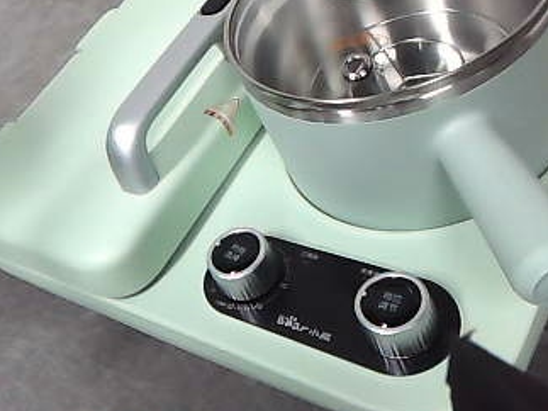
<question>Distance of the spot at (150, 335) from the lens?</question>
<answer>~0.469 m</answer>
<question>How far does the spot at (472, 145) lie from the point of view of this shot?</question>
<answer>~0.325 m</answer>
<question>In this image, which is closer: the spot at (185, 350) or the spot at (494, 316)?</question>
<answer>the spot at (494, 316)</answer>
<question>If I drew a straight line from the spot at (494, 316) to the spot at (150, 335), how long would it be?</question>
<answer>~0.215 m</answer>
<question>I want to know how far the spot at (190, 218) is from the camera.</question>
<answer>~0.429 m</answer>
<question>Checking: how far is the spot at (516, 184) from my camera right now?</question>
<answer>~0.304 m</answer>
